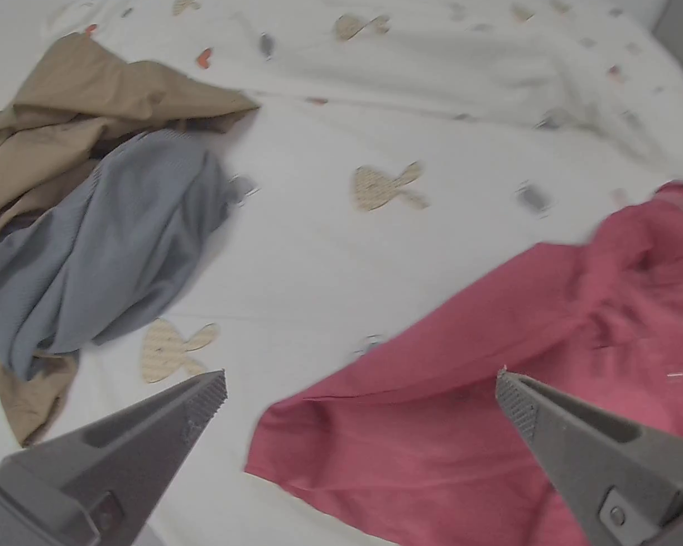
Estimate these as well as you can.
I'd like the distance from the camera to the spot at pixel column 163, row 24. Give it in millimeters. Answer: Roughly 412 millimeters.
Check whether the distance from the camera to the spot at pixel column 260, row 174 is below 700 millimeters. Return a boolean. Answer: True
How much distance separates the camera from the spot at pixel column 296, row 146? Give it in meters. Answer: Roughly 0.327 meters.
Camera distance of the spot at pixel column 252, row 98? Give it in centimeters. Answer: Roughly 37.4 centimeters.
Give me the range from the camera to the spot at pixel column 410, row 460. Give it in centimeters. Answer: Roughly 18.0 centimeters.
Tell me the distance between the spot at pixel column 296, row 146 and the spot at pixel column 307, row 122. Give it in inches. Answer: Roughly 1.8 inches.
